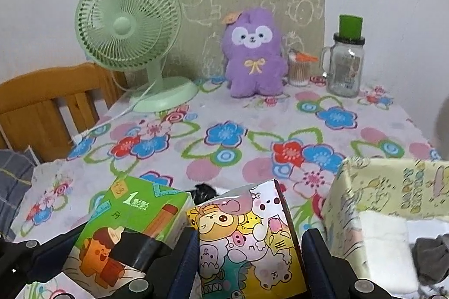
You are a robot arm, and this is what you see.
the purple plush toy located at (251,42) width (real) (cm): 13
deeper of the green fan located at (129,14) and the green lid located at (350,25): green lid
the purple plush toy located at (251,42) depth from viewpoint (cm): 54
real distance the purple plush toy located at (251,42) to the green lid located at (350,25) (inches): 9
